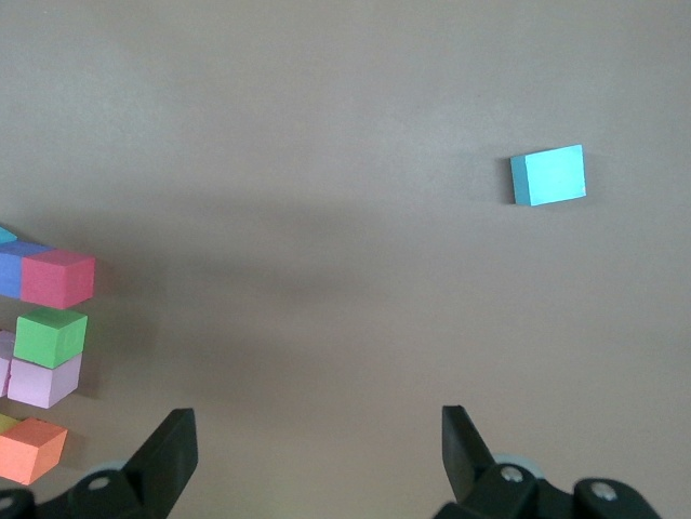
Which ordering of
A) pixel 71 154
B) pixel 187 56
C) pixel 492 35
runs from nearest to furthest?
pixel 492 35 → pixel 187 56 → pixel 71 154

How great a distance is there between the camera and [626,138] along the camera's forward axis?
19.70 inches

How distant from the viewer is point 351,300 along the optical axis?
0.571m

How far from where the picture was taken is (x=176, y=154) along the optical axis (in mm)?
556

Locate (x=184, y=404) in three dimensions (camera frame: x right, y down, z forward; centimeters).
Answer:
(-24.3, 21.9, 62.7)

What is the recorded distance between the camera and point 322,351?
59.0 centimetres

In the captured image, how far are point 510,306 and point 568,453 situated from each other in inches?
9.24

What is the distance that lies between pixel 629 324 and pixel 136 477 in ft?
1.991

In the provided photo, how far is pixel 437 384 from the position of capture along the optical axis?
22.93 inches

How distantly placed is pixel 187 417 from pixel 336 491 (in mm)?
559

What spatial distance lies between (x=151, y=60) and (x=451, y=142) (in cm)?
39.7

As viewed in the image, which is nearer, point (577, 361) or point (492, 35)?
point (492, 35)

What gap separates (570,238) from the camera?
52.8 centimetres

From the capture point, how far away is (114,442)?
65.2 centimetres

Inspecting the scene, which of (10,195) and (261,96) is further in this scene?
(10,195)

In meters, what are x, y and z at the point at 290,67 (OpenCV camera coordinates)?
(-0.069, -0.240, 0.522)

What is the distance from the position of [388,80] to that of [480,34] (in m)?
0.120

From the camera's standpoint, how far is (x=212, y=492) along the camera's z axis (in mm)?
652

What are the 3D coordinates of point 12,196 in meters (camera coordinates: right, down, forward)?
(-0.471, -0.089, 0.588)

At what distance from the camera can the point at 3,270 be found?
21.34 inches

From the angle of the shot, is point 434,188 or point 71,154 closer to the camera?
point 434,188

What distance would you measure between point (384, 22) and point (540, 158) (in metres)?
0.246

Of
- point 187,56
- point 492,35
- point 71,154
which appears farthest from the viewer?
point 71,154
